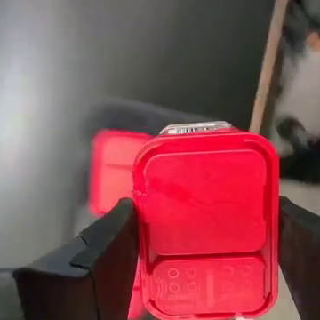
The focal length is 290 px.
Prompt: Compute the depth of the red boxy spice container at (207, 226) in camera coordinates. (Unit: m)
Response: 0.095 metres from the camera.

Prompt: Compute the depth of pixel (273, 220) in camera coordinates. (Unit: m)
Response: 0.093 metres from the camera.

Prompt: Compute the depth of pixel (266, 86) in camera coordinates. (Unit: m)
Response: 0.352 metres from the camera.

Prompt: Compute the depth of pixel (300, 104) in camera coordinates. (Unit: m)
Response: 1.191 metres from the camera.

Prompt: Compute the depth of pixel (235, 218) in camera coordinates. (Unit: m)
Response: 0.094 metres from the camera.

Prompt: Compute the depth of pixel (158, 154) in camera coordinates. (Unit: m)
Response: 0.092 metres from the camera.

